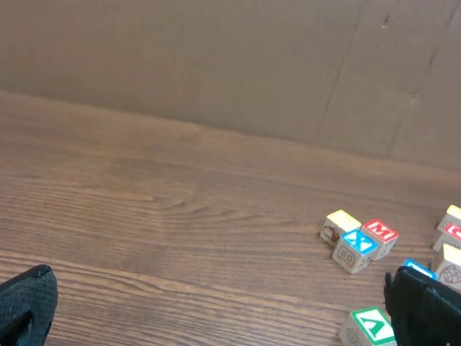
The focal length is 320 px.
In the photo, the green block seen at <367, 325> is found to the right of the gripper.
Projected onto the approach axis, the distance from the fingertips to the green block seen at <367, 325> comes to 4.0 inches.
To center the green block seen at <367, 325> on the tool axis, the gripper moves 4.6 inches right and 5.8 inches down.
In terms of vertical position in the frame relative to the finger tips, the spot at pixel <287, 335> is further down.
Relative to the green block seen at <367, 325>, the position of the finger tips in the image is higher.
